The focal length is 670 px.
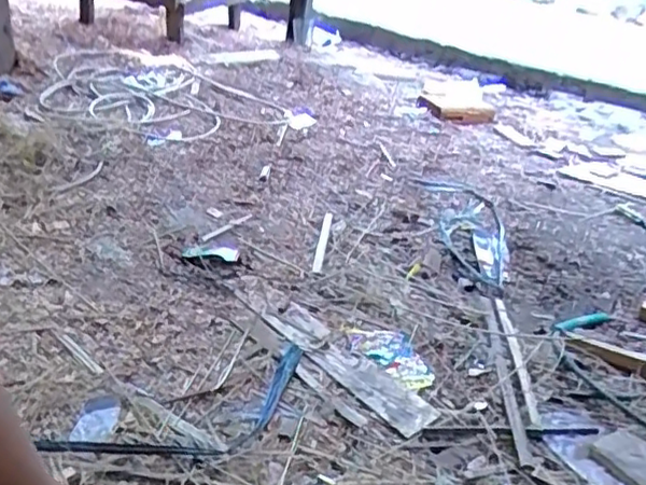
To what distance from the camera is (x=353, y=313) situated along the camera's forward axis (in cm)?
101.1

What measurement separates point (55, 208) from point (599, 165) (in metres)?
1.27

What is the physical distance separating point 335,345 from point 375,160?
640 millimetres

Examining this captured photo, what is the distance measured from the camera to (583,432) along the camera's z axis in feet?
2.76

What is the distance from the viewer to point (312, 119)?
5.361 ft

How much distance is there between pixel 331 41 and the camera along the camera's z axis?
233.0 centimetres

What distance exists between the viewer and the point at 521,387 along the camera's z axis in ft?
2.90

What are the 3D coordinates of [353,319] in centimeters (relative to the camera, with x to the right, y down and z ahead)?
(4.6, 11.6, 99.9)

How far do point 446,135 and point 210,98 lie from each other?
1.963 feet

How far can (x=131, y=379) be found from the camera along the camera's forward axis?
84.9cm

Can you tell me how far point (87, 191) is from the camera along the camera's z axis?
1.20 m

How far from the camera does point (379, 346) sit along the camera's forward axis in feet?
3.11

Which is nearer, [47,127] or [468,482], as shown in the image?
[468,482]

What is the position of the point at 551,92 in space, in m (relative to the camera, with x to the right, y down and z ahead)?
(0.685, -0.449, 1.990)

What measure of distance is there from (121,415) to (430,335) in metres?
0.45

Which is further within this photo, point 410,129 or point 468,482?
point 410,129

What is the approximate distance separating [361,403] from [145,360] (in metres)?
0.29

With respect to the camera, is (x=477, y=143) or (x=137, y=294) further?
(x=477, y=143)

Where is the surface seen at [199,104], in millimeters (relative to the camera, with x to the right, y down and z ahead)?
(-297, -334, 1603)

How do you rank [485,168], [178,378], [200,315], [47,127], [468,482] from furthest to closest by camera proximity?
[485,168] > [47,127] > [200,315] > [178,378] > [468,482]

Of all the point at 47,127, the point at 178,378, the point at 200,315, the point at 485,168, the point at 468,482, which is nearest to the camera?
the point at 468,482

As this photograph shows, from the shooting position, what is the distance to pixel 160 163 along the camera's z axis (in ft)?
4.34

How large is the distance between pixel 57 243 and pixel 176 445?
1.521ft
